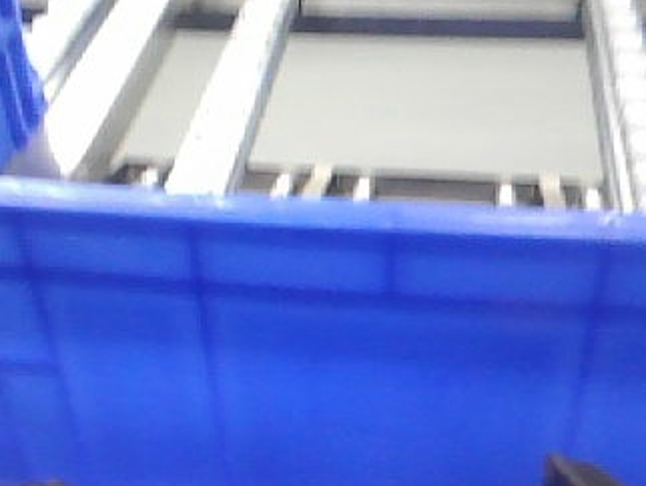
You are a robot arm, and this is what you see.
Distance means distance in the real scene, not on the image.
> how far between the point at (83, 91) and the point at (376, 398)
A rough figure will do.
approx. 0.42 m
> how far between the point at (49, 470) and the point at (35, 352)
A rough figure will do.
approx. 0.08 m
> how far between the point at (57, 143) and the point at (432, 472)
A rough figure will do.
approx. 0.38 m
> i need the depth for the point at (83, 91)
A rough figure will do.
approx. 0.72 m
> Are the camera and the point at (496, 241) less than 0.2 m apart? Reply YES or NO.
NO
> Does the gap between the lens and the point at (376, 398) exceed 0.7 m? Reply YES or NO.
NO
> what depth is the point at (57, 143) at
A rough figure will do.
approx. 0.66 m
